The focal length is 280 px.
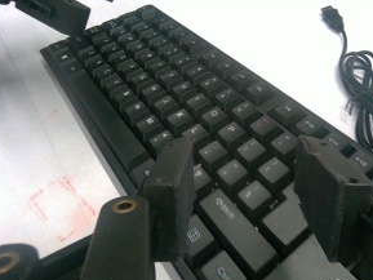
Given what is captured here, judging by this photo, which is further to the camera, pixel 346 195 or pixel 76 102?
pixel 76 102

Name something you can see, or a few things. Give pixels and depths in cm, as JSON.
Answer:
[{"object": "USB plug", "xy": [333, 18], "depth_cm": 28.2}]

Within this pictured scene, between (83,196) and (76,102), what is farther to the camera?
(76,102)

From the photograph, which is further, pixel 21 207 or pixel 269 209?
pixel 21 207

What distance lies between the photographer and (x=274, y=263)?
12.7 centimetres

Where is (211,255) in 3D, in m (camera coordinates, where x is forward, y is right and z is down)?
(0.137, 0.012, 0.057)

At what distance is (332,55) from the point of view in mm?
253

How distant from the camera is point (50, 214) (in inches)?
7.27

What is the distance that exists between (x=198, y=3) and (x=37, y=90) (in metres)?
0.21

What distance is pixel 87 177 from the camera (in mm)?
200

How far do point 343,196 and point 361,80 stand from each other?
0.20 metres

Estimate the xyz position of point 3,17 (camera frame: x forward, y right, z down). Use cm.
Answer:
(37.8, -22.6, -15.2)

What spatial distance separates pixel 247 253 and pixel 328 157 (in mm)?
71

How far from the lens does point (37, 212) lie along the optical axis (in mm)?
188

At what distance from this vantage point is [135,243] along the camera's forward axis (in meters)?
0.06

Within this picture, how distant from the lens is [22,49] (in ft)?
1.06

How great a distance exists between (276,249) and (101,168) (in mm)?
129

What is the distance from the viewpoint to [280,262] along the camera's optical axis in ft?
0.42
